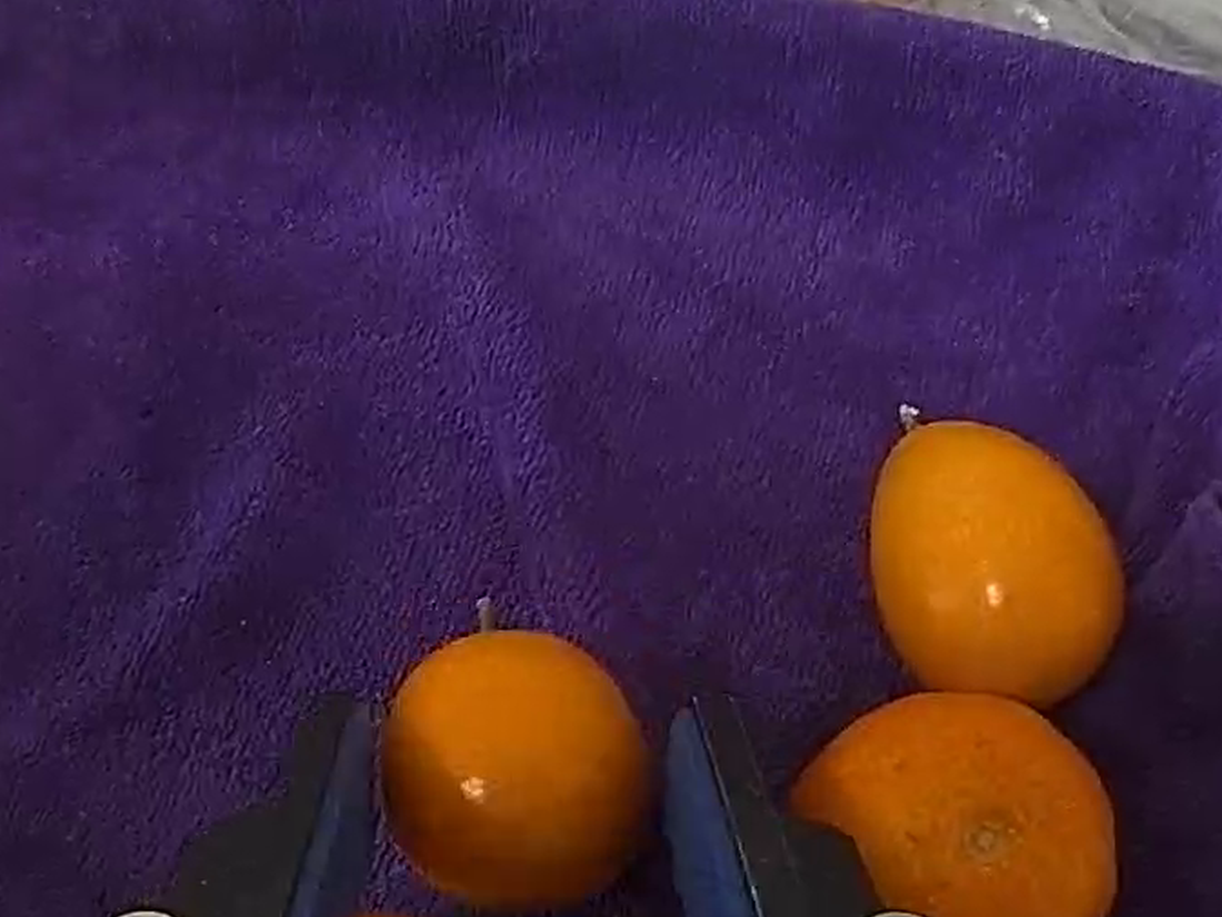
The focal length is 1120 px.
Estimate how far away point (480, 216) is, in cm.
19.7
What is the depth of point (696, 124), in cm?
19.4
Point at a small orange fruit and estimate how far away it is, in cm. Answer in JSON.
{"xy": [518, 767], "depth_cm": 11.3}
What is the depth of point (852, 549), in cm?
15.3
